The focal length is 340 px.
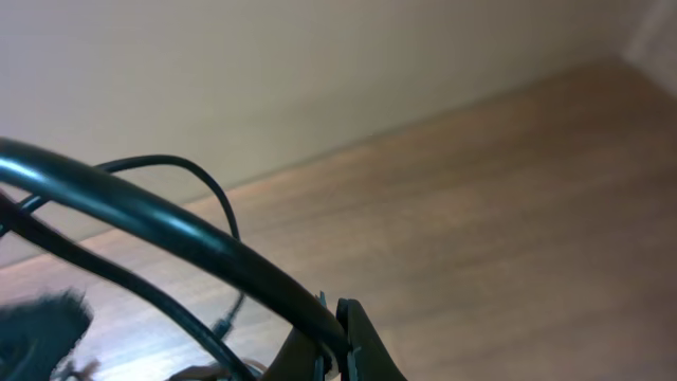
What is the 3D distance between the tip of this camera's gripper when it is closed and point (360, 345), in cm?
3.0

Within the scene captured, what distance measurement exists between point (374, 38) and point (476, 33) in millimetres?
144

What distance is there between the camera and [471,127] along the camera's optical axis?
0.54 meters

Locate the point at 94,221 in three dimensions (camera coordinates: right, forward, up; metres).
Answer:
(-0.403, 0.571, -0.054)

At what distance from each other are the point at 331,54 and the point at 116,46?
240 millimetres

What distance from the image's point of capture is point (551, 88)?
1.793 ft

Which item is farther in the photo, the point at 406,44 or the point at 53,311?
the point at 406,44

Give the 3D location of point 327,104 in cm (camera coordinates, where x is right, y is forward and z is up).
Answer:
(-1.1, 49.4, 12.3)

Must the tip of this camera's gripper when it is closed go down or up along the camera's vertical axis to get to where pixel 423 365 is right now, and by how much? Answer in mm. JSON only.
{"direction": "down", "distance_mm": 161}

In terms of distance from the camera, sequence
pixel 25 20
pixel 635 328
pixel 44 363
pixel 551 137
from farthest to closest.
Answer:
pixel 551 137, pixel 635 328, pixel 25 20, pixel 44 363

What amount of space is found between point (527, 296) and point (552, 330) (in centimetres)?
4.1

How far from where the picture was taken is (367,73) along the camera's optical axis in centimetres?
46.9

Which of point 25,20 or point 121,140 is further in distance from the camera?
point 121,140

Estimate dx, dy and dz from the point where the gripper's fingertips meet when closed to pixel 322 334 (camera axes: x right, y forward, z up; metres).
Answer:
(-0.002, -0.029, 0.007)

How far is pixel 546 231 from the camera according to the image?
42.9cm

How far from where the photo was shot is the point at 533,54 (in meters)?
0.51

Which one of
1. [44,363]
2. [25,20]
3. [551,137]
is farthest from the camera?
[551,137]

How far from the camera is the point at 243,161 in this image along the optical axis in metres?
0.55

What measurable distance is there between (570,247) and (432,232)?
163 millimetres

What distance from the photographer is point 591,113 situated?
50.5cm

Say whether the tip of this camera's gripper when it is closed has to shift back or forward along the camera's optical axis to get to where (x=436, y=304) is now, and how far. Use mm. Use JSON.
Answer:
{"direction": "forward", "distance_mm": 317}

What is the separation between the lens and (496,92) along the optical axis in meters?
0.56

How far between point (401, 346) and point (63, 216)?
0.55 m

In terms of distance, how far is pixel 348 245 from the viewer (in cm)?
47.9

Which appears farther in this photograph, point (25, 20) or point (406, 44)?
point (406, 44)

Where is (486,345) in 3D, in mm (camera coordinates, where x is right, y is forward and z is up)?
(167, 378, -173)

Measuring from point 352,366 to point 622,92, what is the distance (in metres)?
0.65
